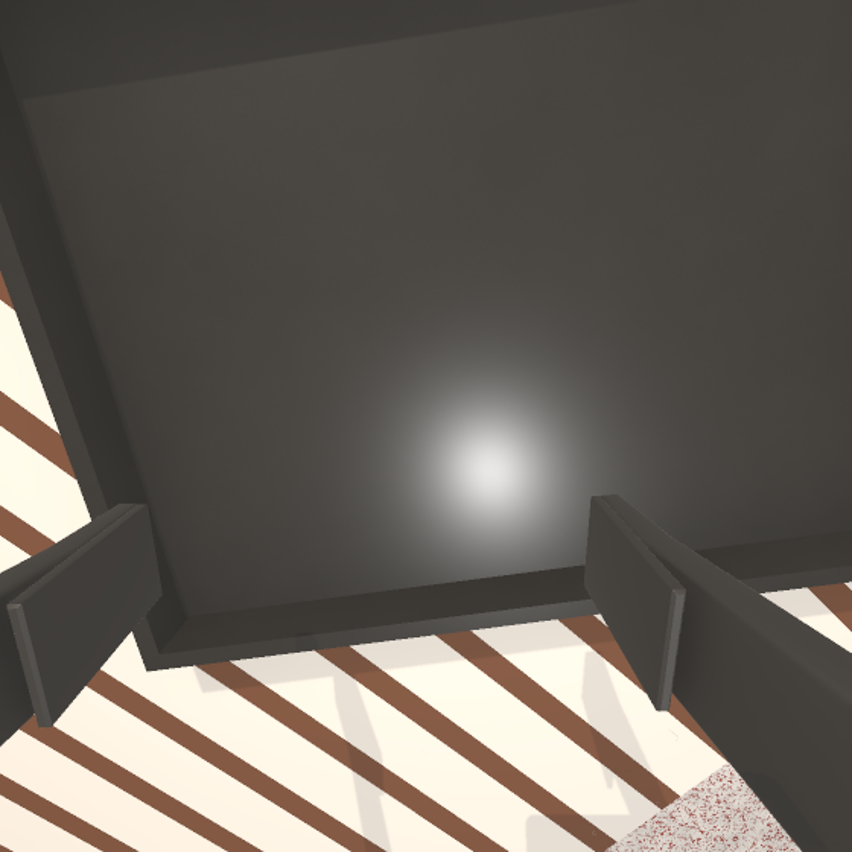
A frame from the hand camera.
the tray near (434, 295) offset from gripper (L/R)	Right 1.6 cm.
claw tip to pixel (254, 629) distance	11.0 cm.
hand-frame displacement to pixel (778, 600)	Right 16.1 cm, then down 7.1 cm, then forward 8.1 cm.
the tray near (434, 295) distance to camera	17.0 cm.
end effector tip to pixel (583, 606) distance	10.6 cm.
